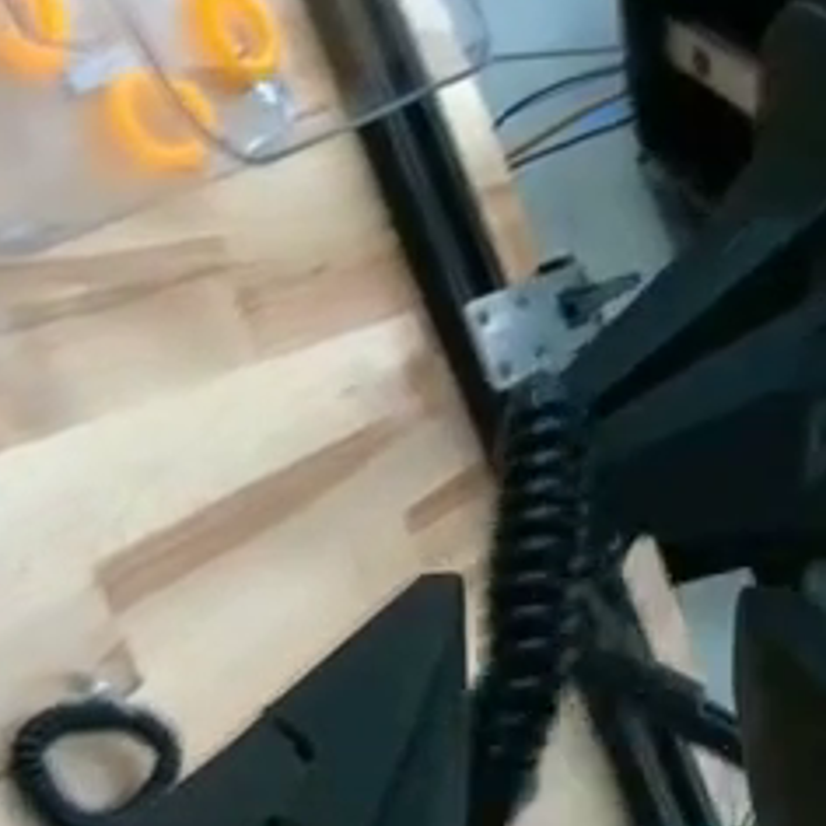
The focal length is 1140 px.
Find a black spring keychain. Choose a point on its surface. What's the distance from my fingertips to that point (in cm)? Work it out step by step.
Where the fingertips would meet: at (619, 632), depth: about 11.0 cm
Black spring keychain: at (103, 715), depth: about 34.5 cm
Forward = object depth - fingertip depth = 34.5 - 11.0 = 23.5 cm
Right of the fingertips: about -13.5 cm
Down from the fingertips: about 6.7 cm
Total distance = sqrt(forward^2 + right^2 + down^2) = sqrt(23.5^2 + (-13.5)^2 + 6.7^2) = 27.9 cm
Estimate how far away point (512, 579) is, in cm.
12.0
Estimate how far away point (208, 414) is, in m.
0.44
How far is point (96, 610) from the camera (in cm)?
36.7
